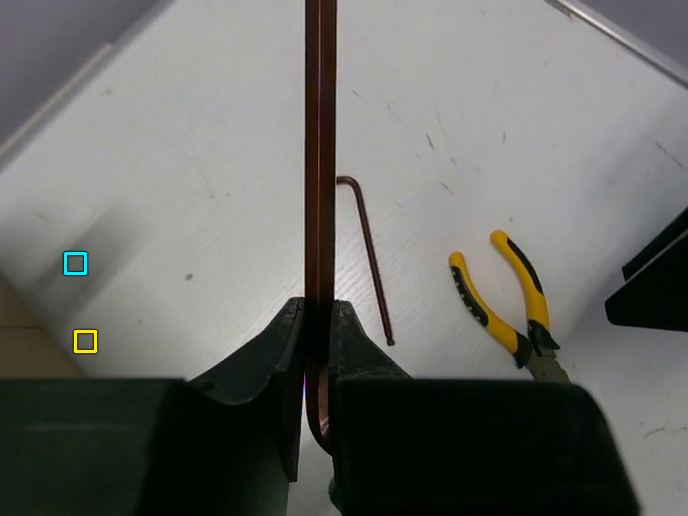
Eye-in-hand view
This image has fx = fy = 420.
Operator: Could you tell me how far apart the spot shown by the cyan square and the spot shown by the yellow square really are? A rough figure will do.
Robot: 7 centimeters
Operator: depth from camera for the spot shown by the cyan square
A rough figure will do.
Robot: 37 centimeters
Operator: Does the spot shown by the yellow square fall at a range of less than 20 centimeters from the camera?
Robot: No
